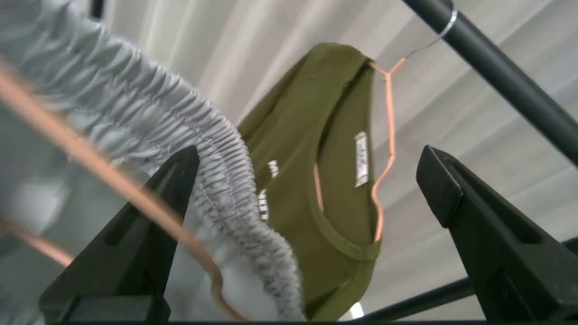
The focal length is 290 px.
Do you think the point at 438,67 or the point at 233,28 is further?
the point at 233,28

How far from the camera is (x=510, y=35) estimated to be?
2.201 ft

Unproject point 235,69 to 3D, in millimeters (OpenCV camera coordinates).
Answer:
(-195, -358, 1115)

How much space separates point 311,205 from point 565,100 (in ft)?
2.423

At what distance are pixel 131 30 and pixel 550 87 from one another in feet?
5.027

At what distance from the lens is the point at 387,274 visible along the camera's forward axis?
112.8 cm

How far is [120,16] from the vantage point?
1.284 metres

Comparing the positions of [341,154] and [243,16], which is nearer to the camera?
[341,154]

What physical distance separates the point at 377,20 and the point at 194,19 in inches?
26.76

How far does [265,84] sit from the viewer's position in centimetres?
107.1

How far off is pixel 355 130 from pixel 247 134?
312 millimetres

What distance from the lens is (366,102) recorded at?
13.17 inches

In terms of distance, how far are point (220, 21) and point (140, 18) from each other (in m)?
0.452

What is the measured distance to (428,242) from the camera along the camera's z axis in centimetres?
98.9

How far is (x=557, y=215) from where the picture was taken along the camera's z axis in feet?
2.533

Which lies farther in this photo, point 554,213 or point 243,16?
point 243,16

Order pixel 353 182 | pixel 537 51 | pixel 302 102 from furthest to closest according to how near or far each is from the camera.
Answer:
pixel 537 51 > pixel 302 102 > pixel 353 182

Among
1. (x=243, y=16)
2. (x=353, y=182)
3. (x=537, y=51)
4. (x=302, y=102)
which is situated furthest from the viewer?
(x=243, y=16)

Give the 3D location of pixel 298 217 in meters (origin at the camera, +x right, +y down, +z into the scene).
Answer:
(0.015, 0.067, 0.354)

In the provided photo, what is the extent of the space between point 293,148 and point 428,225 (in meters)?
0.743

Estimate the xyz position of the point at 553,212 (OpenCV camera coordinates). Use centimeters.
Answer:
(73.2, 13.9, 77.5)

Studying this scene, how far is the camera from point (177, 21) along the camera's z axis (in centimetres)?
113.0

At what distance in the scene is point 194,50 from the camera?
1172 mm
